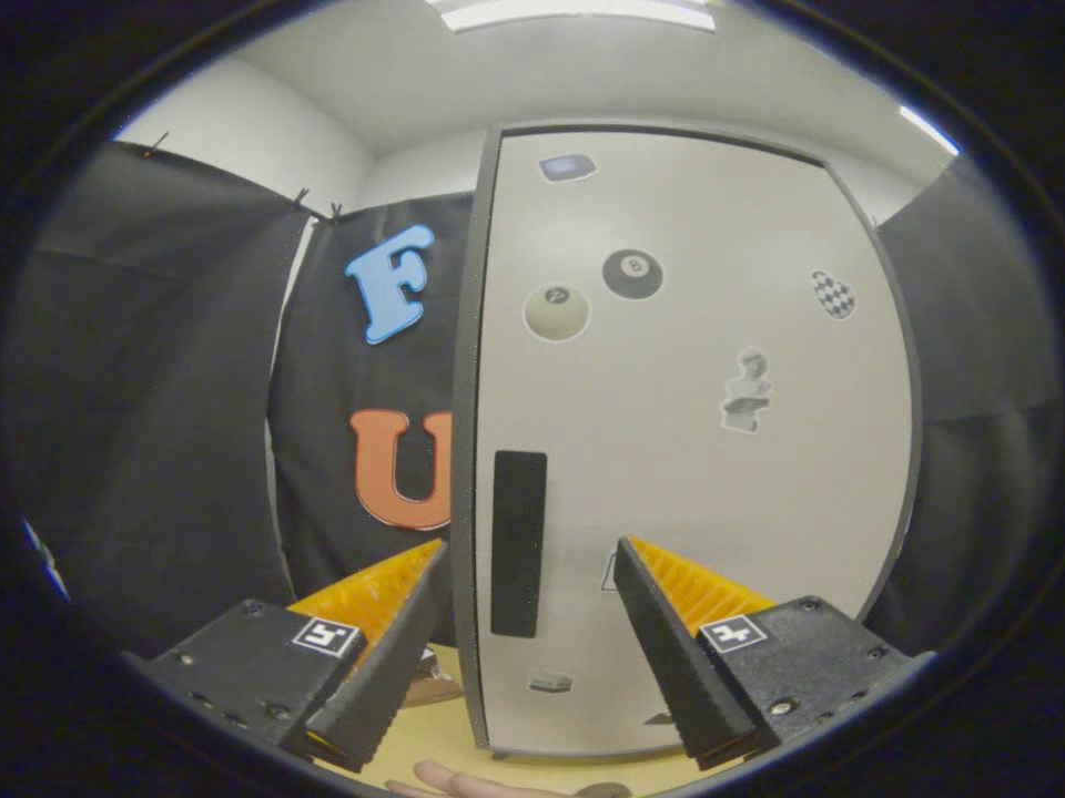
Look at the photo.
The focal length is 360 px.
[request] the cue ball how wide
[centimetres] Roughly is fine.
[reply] 4 centimetres
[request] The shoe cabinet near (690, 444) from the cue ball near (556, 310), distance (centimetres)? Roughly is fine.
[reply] Straight line: 14 centimetres.
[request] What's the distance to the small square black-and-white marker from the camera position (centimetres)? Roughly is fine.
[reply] I'd estimate 6 centimetres.
